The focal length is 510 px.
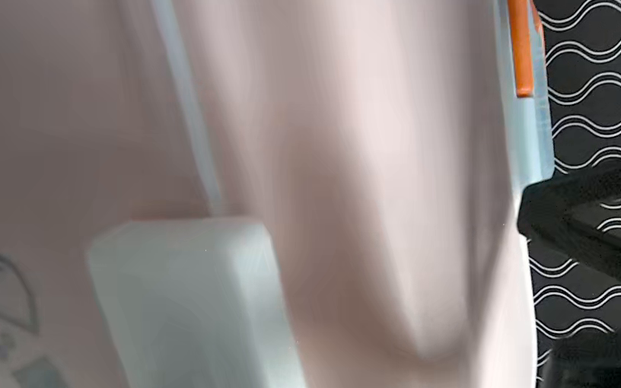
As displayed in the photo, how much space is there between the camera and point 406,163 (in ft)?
0.30

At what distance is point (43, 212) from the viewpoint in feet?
0.34

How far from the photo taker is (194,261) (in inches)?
3.16

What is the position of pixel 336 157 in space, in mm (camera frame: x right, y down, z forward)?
(5, -6, 85)

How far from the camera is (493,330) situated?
14.2cm

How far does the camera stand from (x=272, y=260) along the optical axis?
0.09 metres

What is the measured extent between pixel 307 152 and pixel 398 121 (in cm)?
1.7

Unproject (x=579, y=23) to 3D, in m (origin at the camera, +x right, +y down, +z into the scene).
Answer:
(0.312, -0.186, 0.557)

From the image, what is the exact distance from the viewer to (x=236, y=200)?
90 millimetres

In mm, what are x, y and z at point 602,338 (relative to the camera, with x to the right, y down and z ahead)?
(68, 32, 112)

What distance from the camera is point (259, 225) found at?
0.09 m

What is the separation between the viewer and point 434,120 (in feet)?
0.35

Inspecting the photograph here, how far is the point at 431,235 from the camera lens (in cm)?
10.4
